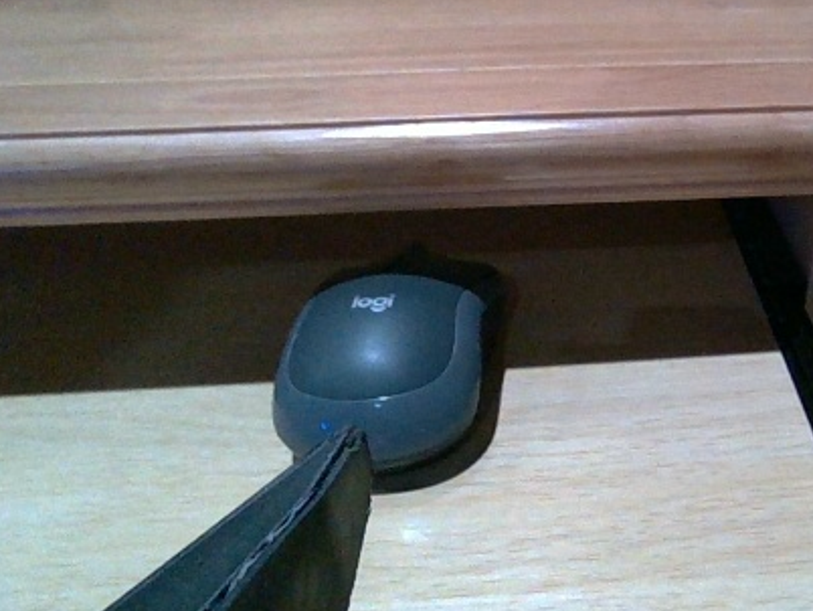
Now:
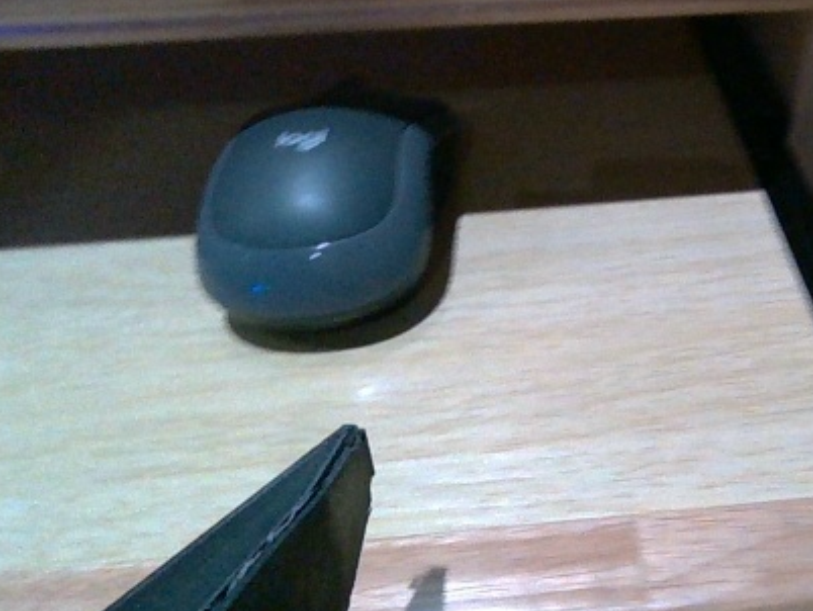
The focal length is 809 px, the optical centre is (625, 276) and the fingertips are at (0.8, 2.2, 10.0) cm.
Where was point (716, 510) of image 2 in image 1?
out of view
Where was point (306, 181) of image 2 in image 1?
[374, 339]
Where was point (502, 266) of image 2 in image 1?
[543, 417]
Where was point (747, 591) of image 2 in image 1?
out of view
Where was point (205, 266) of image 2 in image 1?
[278, 412]
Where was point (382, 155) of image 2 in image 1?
[440, 317]
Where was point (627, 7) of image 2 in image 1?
[659, 191]
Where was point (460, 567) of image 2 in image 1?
out of view
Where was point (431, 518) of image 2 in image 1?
out of view
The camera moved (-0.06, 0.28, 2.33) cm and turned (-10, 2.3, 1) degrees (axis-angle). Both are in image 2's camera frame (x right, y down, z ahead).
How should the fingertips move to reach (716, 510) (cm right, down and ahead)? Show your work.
In image 1: out of view, so can't triangulate
Depth ≈ 13.6 cm
Right of the camera = (x - centre x) × depth / focal length = (716 - 625) × 13.6 / 809 = 1.5 cm
Down from the camera = (y - centre y) × depth / focal length = (510 - 276) × 13.6 / 809 = 3.9 cm
From the fingertips = (right, down, depth) - fingertips = (1.5, 3.9, 13.6) - (0.8, 2.2, 10.0) = (0.7, 1.7, 3.6) cm
Between the fingers? no
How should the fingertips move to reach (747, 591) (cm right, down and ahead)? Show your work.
In image 1: out of view, so can't triangulate
Depth ≈ 12.6 cm
Right of the camera = (x - centre x) × depth / focal length = (747 - 625) × 12.6 / 809 = 1.9 cm
Down from the camera = (y - centre y) × depth / focal length = (591 - 276) × 12.6 / 809 = 4.9 cm
From the fingertips = (right, down, depth) - fingertips = (1.9, 4.9, 12.6) - (0.8, 2.2, 10.0) = (1.1, 2.7, 2.6) cm
Between the fingers? no
